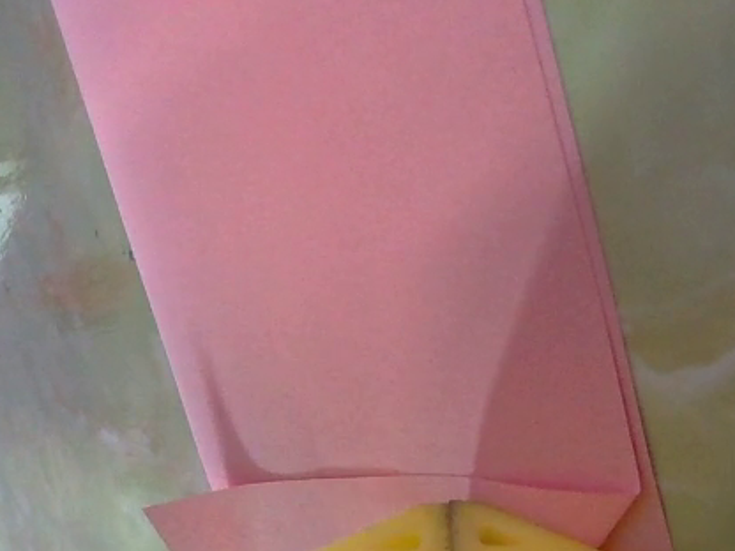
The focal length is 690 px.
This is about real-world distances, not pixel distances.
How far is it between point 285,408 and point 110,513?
129 mm

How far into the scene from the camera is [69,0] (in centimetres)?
14.2

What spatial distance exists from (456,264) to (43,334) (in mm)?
178

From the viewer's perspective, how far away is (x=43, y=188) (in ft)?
0.606

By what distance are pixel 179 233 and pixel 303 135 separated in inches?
1.76

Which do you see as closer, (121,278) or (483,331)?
(483,331)

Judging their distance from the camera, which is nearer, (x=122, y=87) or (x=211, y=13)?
(x=211, y=13)

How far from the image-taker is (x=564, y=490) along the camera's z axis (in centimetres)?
7.7

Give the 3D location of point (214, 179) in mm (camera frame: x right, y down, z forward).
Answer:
(-25, -16, 117)

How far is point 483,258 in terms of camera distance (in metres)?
0.078

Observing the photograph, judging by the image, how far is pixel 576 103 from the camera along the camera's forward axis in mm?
64

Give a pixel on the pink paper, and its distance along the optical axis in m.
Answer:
[347, 159], 0.091 m

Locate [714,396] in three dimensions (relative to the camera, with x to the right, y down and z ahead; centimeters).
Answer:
(3.2, 1.1, 6.1)

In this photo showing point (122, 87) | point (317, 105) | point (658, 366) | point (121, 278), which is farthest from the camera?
point (121, 278)

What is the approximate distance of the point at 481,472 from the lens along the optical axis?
0.287 feet

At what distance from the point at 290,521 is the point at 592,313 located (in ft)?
0.251

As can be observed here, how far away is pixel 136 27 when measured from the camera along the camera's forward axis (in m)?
0.124

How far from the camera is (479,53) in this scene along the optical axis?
0.233 ft
